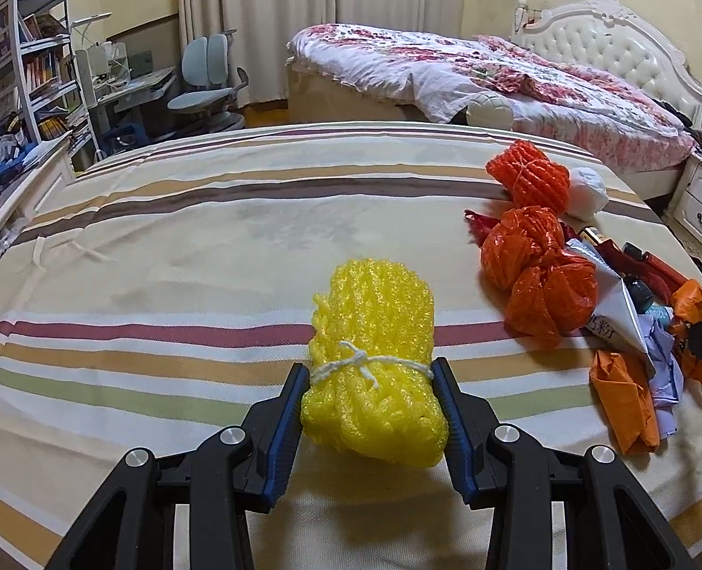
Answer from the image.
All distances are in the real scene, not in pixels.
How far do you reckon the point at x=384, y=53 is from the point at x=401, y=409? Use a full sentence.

A straight line from the point at x=384, y=53 to the point at x=401, y=409 would be 115.1 centimeters long.

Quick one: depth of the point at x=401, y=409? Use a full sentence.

The depth at the point at x=401, y=409 is 8.2 centimeters.

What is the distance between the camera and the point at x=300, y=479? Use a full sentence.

The estimated depth of the point at x=300, y=479 from the camera is 11.0 centimeters.

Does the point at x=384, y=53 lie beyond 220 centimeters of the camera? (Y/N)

N

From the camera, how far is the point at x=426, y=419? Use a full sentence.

From the lens, the point at x=426, y=419 is about 8.2 centimeters away.

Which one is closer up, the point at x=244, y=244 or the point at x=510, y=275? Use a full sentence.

Comparing the point at x=244, y=244 with the point at x=510, y=275, the nearer to the camera is the point at x=510, y=275.

